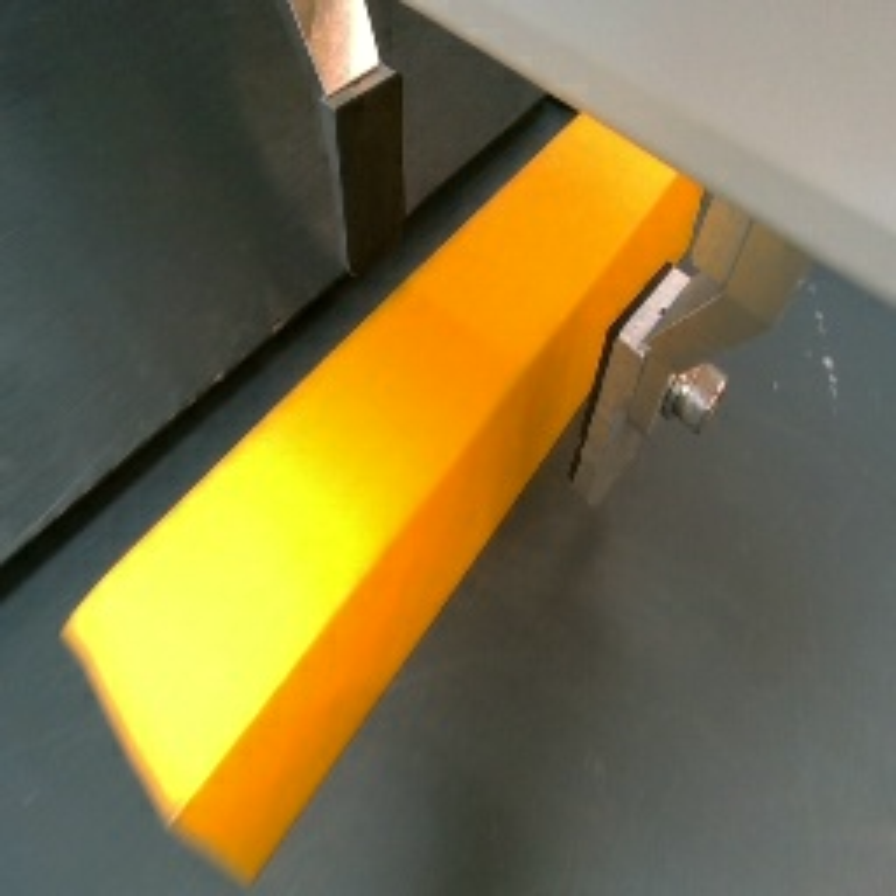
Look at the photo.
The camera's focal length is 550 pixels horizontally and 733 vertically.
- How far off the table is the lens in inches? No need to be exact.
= 5
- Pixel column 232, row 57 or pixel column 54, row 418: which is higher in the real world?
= pixel column 232, row 57
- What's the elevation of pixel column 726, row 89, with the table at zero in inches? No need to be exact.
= 4
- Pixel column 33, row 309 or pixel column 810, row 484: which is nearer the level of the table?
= pixel column 810, row 484
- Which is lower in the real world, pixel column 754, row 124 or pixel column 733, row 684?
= pixel column 733, row 684
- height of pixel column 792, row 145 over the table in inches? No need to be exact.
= 4
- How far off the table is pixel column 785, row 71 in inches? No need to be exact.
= 4
